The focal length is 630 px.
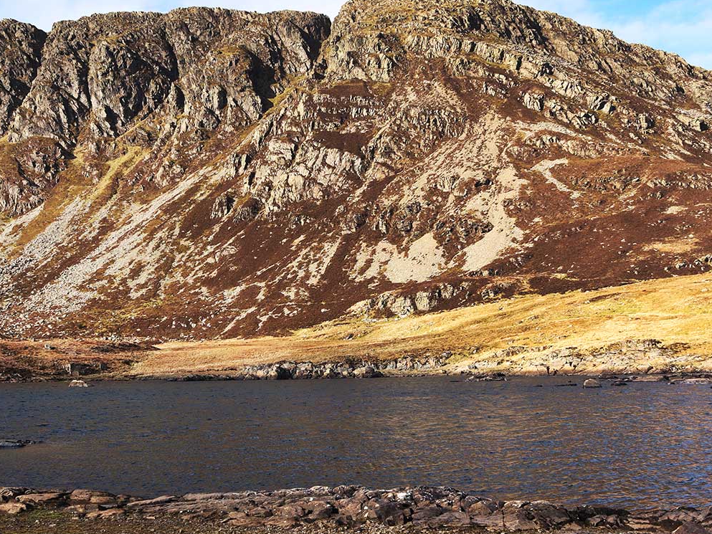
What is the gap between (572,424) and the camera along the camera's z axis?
2294 inches

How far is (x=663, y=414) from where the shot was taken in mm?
62693

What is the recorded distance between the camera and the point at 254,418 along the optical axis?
6855cm

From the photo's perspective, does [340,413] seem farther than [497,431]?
Yes

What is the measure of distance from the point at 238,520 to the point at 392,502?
7899 millimetres

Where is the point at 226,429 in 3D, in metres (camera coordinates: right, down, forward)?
(-12.87, 16.17, 60.77)

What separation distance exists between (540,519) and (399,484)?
11.0 m

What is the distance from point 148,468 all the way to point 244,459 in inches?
278

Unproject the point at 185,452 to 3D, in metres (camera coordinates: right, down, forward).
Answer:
(-13.85, 15.12, 49.46)

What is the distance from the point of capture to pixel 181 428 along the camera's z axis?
61985 millimetres

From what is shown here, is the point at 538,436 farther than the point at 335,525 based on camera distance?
Yes

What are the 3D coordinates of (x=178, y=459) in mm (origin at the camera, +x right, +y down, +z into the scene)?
(-13646, 14850, 46694)

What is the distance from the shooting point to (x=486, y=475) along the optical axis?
40.3 meters

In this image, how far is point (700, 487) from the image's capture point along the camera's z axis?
3655 centimetres

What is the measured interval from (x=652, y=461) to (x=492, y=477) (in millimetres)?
11856

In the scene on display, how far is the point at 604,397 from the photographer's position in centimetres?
7681

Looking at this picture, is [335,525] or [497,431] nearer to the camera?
[335,525]

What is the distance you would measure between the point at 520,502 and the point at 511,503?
0.73 m

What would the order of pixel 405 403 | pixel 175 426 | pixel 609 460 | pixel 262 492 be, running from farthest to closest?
1. pixel 405 403
2. pixel 175 426
3. pixel 609 460
4. pixel 262 492

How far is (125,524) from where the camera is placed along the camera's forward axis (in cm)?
3003

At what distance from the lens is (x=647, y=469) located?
135 ft

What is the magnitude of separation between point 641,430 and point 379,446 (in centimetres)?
2194

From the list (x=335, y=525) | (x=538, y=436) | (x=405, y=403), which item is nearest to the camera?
(x=335, y=525)
